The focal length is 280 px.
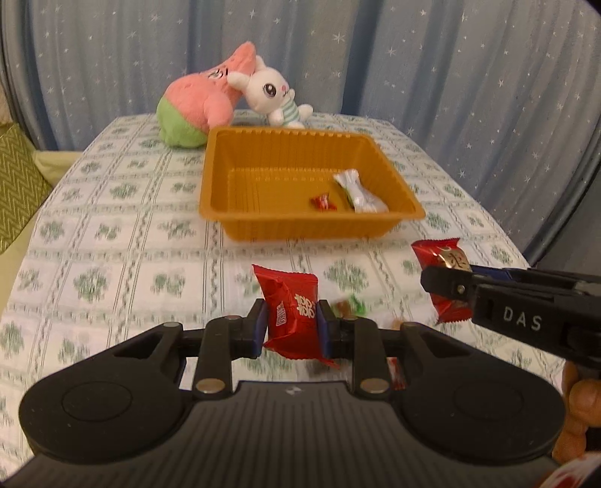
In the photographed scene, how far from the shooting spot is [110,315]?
240 mm

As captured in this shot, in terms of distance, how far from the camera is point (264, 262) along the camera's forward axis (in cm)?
32.3

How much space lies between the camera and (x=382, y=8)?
56.7 cm

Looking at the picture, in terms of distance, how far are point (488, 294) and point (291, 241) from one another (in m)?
0.258

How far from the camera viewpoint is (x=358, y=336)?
8.7cm

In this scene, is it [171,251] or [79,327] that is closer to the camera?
[79,327]

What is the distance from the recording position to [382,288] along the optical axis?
1.039ft

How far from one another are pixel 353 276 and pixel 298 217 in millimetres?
98

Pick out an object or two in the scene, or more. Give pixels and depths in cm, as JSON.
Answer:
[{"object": "orange tray", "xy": [240, 225], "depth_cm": 30.6}, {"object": "worktop", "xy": [113, 240], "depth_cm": 31.2}]

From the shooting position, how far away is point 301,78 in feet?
2.304

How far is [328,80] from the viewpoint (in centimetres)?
66.8

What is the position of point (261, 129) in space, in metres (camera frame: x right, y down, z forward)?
(-0.051, -0.171, 0.420)

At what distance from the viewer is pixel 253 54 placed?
0.469 m

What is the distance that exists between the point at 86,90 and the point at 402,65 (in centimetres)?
110.4

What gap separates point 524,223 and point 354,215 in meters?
1.200

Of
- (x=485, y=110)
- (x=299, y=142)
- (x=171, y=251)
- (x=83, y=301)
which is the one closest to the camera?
(x=83, y=301)

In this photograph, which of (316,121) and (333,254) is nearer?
(333,254)

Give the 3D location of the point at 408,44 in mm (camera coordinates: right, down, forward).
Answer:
(334, -559, 619)
